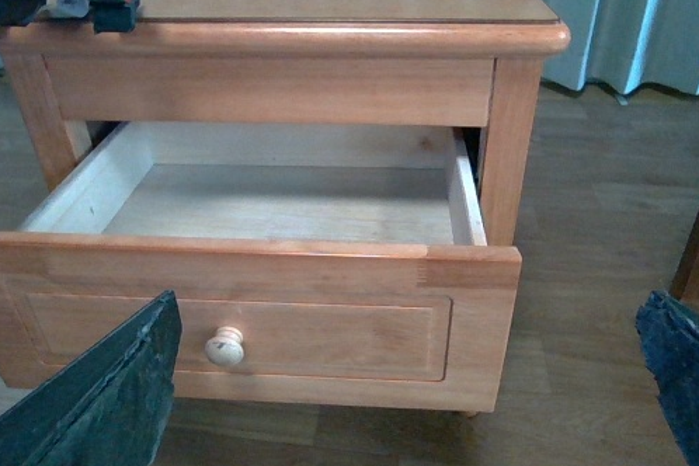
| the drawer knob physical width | 2.3 cm |
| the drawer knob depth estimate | 35.7 cm |
